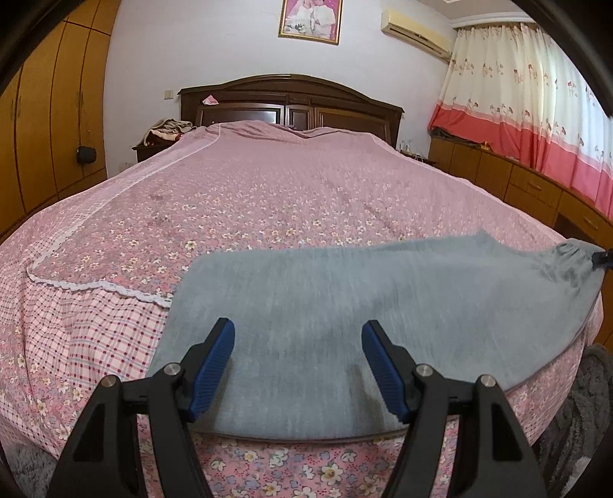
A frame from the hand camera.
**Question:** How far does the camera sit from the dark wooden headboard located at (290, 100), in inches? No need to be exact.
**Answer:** Roughly 72 in.

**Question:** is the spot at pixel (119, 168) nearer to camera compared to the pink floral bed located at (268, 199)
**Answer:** No.

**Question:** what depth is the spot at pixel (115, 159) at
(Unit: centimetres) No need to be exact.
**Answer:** That's 177 cm.

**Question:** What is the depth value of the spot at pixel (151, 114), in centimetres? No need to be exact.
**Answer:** I'd say 165 cm.

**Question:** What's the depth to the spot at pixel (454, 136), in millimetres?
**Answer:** The spot at pixel (454, 136) sits about 1866 mm away.

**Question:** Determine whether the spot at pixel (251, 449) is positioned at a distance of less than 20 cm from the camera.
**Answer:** Yes.

